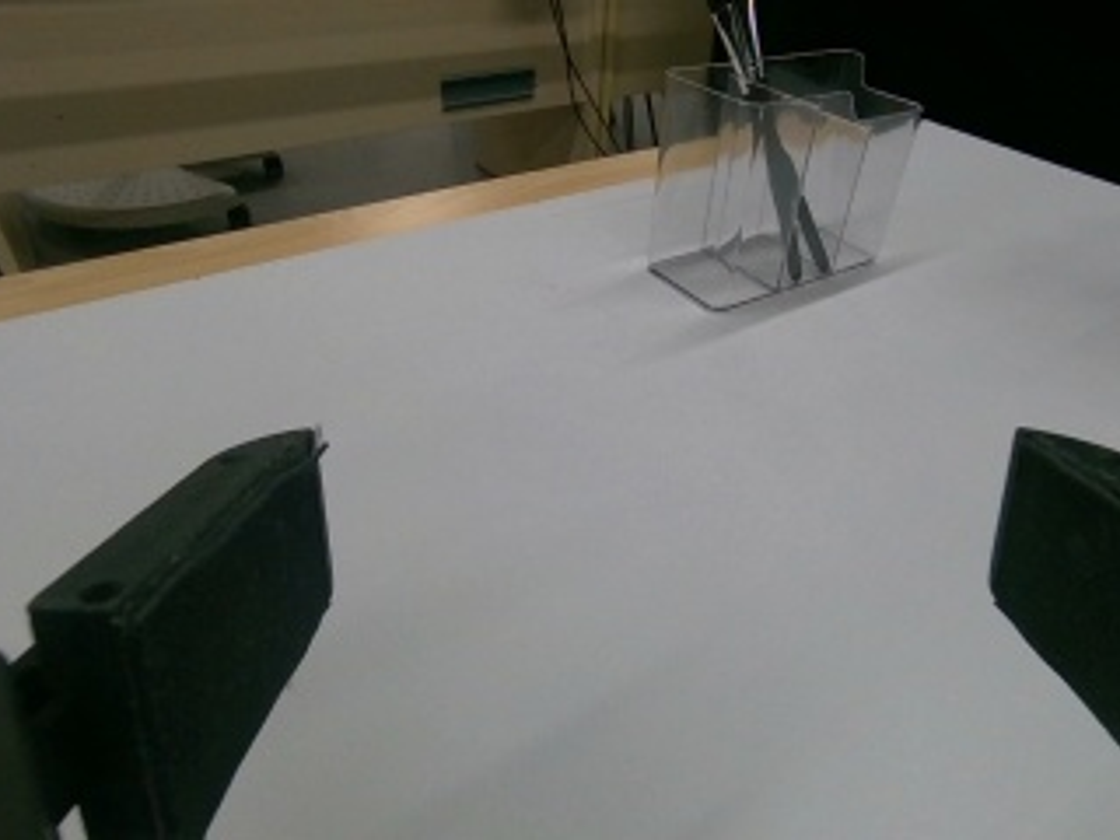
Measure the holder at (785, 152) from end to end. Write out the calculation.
True span: about 12.5 cm
Edge pixels: (773, 291), (796, 57)
Apparent span = sqrt((796 - 773)^2 + (291 - 57)^2) = 235 px
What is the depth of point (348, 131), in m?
1.45
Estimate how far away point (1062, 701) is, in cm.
21.4
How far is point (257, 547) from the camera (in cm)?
7.3
